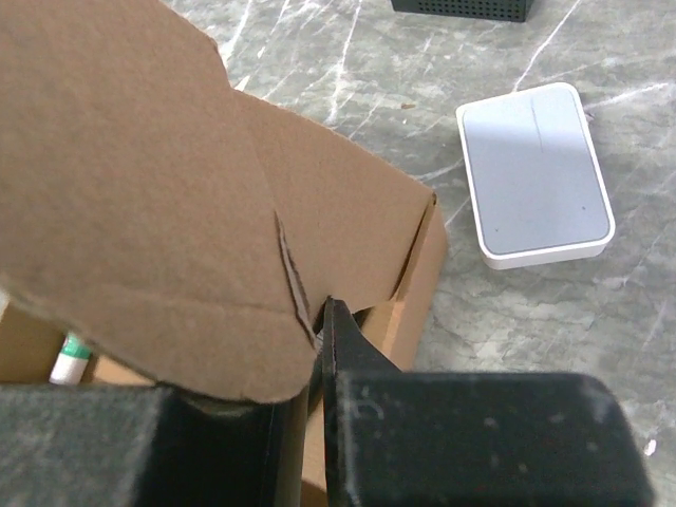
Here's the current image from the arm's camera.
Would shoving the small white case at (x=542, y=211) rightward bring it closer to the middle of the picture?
no
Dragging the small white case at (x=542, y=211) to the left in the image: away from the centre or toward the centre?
toward the centre
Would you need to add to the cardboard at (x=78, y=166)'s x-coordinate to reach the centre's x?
yes
